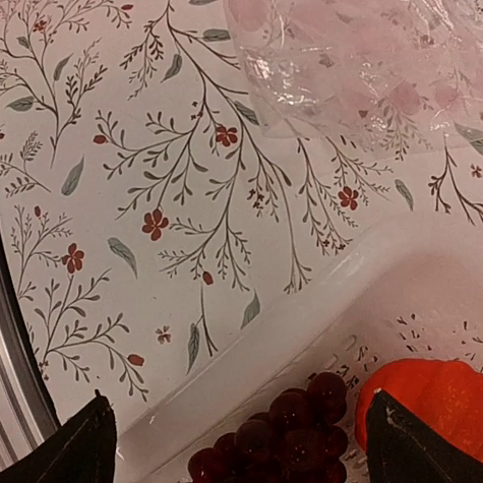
How much up or down, in tool terms, separates the jaws' aim from the orange pumpkin?
=> 2.3 centimeters down
Forward gap along the tool axis between gripper tips and the orange pumpkin?
=> 1.3 centimeters
Relative to the gripper, how far over to the left or right is the orange pumpkin?
=> 9.0 centimeters to the right
what's the side-to-side gap from the fingers to the white basket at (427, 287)
=> 12.0 centimeters to the right
Please estimate how far the white basket lies ahead of the gripper tips along its pointing axis.
=> 9.9 centimeters
